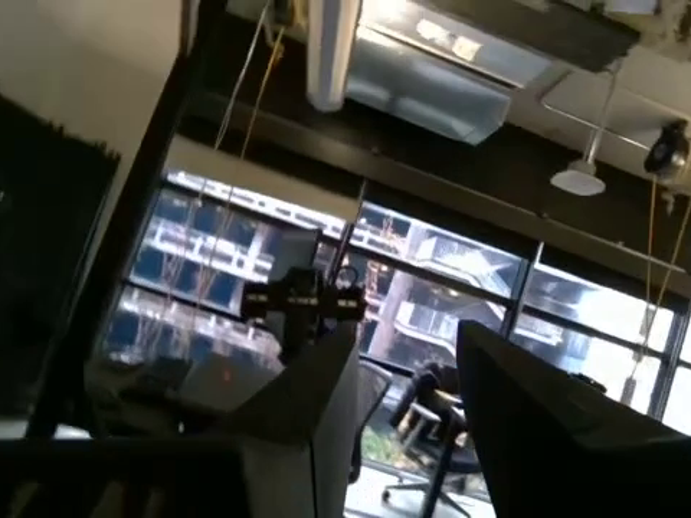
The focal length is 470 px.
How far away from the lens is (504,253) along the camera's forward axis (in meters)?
4.129

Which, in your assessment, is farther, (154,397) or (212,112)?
(212,112)

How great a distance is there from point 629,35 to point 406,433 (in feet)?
9.856

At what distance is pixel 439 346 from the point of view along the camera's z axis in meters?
4.081

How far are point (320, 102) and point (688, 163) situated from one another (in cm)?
304.8

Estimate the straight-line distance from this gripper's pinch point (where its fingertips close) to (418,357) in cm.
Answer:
409.8

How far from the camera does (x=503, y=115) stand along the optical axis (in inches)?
126.62

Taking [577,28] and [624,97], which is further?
[624,97]

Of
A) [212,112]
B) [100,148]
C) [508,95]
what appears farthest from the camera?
[212,112]

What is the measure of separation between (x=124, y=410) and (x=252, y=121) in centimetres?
306.0

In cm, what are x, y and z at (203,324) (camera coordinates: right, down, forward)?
(-119.1, 55.4, 398.9)

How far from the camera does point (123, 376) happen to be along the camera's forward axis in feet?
4.504

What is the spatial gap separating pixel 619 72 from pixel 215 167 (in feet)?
10.202

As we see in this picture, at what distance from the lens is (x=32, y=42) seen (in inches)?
123.09

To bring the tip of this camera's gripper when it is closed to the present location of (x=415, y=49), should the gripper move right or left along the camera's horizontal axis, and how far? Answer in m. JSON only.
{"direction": "right", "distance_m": 0.406}

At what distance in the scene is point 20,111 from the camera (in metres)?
3.014

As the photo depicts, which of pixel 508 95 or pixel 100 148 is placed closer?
pixel 508 95

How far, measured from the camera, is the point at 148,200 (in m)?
0.816

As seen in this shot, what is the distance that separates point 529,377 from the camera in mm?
74

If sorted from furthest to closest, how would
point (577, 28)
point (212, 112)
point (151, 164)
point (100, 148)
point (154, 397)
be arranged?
1. point (212, 112)
2. point (100, 148)
3. point (577, 28)
4. point (154, 397)
5. point (151, 164)

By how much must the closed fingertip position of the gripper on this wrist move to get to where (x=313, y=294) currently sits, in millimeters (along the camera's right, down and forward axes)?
(-66, 37, 624)

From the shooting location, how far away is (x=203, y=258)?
13.159 feet

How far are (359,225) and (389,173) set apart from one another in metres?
0.520

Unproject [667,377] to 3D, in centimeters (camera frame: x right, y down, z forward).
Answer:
(298.7, 110.5, 414.4)

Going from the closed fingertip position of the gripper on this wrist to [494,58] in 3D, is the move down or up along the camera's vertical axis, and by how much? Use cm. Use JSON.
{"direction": "up", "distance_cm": 116.6}

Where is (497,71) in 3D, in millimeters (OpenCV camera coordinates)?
(904, -1117, 2722)

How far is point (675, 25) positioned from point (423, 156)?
75.10 inches
